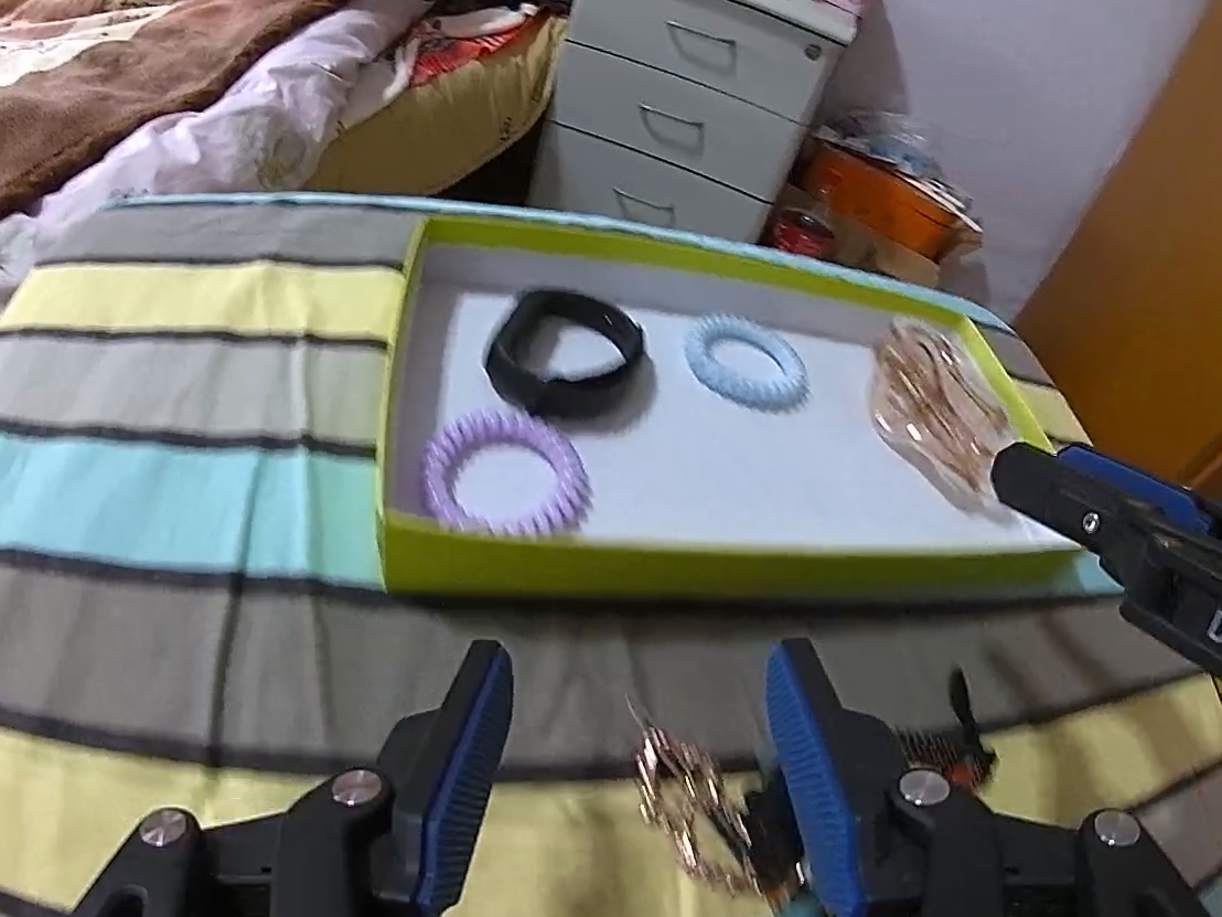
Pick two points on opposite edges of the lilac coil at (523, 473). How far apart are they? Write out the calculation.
Actual size ≈ 5.4 cm
Edges: (421, 468), (588, 477)
Size in the image = √((588 − 421)² + (477 − 468)²) = 167 px
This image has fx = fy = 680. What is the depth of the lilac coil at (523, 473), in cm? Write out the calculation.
Distance from the camera = focal length × actual size / size in the image = 680 × 5.4 / 167 = 22.0 cm
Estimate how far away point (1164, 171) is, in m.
0.84
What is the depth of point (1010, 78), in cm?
104.5
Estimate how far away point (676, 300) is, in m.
0.30
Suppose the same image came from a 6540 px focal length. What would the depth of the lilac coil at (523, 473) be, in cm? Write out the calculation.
Distance from the camera = focal length × actual size / size in the image = 6540 × 5.4 / 167 = 211.5 cm
